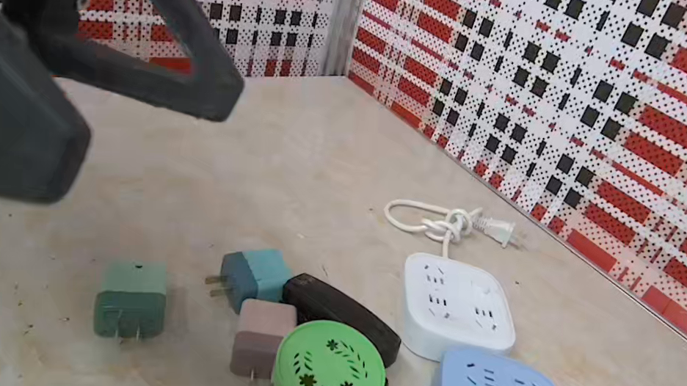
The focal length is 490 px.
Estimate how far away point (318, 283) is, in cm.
37.4
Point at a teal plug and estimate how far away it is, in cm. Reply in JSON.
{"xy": [131, 302], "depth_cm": 31.8}
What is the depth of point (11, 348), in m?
0.30
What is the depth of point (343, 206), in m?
0.54
